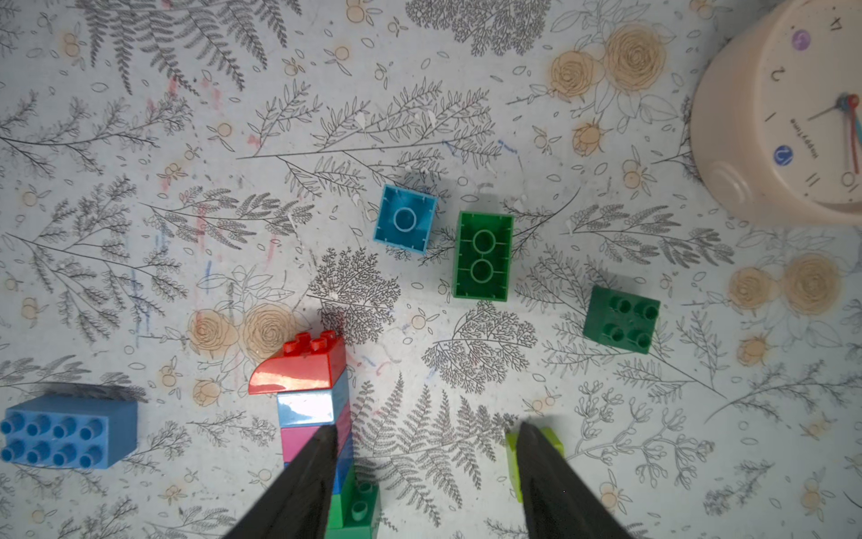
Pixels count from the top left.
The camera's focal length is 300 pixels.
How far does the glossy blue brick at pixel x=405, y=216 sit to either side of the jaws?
14 mm left
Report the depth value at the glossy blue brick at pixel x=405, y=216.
Approximately 177 mm
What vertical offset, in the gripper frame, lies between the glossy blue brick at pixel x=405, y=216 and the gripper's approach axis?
35 mm up
